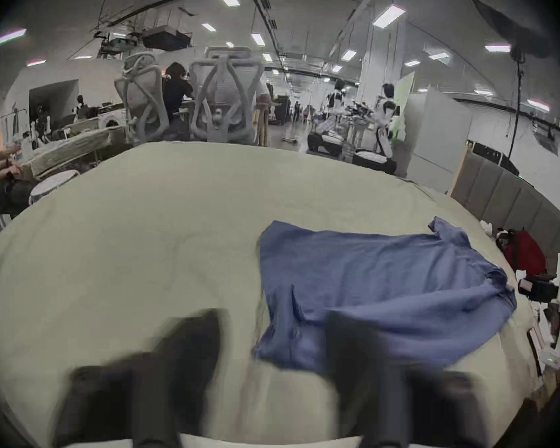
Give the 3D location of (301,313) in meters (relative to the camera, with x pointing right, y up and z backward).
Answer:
(0.024, -0.096, -0.188)

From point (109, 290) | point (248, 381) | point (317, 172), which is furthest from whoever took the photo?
point (317, 172)

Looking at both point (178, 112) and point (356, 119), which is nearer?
point (178, 112)

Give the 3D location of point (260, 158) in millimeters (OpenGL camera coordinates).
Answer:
(-74, 263, -728)

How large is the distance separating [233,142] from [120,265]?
123.5 cm

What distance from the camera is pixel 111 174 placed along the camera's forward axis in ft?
1.525

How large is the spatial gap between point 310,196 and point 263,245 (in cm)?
23.8

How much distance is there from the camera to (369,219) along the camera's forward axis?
42.2 centimetres

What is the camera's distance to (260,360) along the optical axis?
14.7cm

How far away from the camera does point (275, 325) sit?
0.177 meters

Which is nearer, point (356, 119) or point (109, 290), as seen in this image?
point (109, 290)

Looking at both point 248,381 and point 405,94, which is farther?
point 405,94

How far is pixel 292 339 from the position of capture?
16.3 centimetres

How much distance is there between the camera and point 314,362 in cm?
14.7

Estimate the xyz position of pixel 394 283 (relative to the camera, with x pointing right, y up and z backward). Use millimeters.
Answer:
(174, -88, -247)

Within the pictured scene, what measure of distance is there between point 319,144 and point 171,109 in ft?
9.126

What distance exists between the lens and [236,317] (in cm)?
18.2

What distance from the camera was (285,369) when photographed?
14.3cm

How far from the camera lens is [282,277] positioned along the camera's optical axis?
0.777 ft

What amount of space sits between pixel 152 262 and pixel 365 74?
6.256m

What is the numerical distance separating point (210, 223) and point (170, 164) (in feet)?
1.326

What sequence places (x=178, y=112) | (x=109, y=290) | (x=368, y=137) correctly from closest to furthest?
(x=109, y=290) < (x=178, y=112) < (x=368, y=137)

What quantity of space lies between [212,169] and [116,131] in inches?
63.80
